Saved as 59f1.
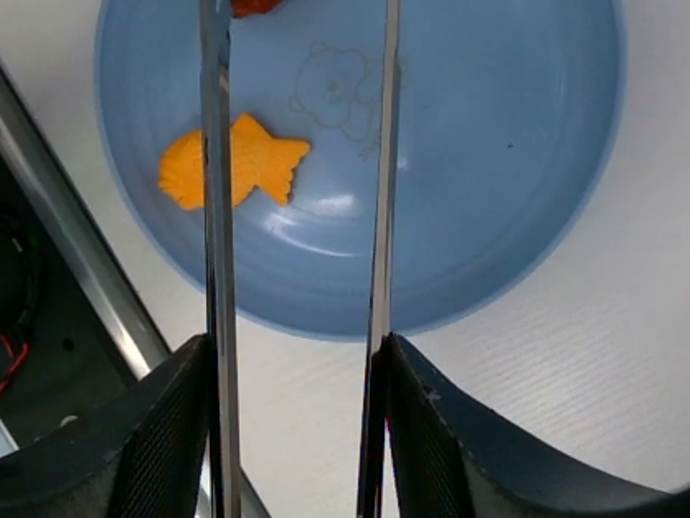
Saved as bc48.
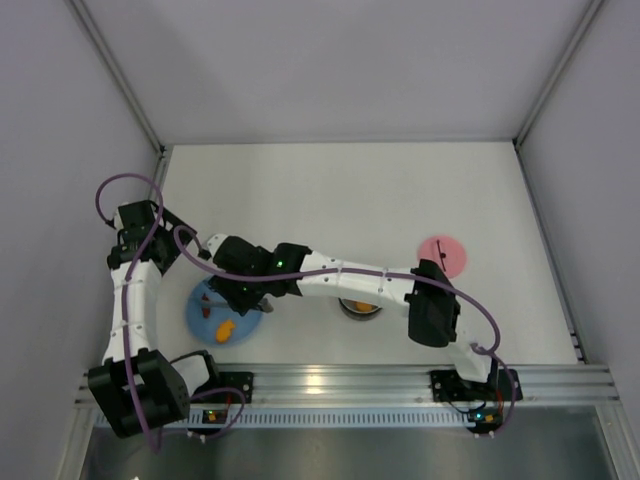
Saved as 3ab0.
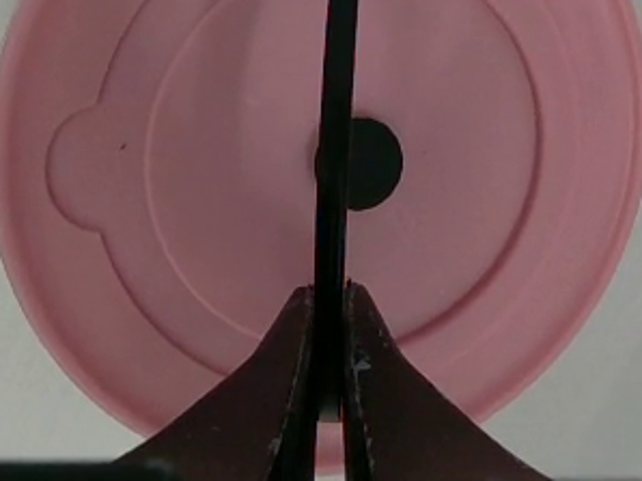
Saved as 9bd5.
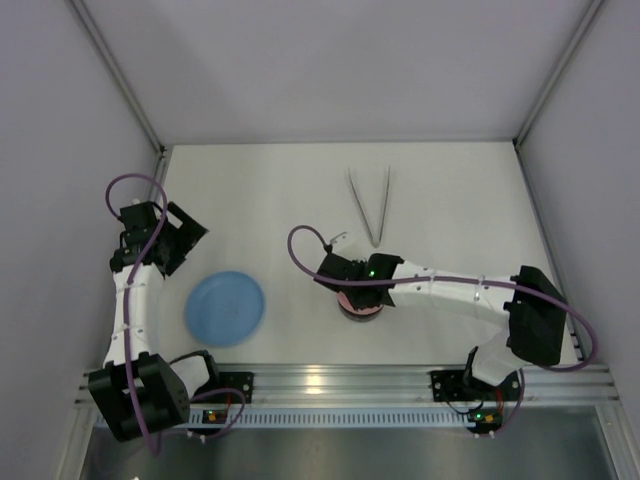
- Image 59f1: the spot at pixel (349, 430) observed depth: 291 mm
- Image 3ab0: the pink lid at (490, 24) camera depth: 164 mm
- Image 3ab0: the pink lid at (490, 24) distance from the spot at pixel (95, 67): 77 mm
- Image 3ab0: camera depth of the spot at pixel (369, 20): 165 mm
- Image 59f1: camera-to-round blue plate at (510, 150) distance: 255 mm
